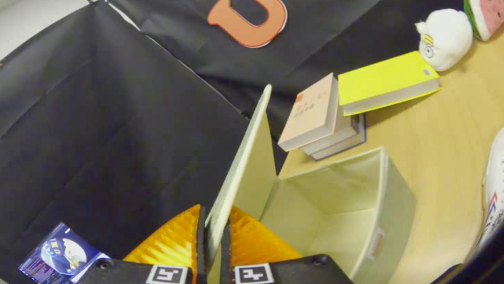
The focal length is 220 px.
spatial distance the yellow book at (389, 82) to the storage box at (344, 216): 375 millimeters.
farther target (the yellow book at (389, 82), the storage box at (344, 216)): The yellow book.
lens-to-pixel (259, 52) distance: 883 millimeters.
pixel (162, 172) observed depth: 890 millimeters.
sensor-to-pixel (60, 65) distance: 722 millimeters.
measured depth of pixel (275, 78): 948 millimeters.
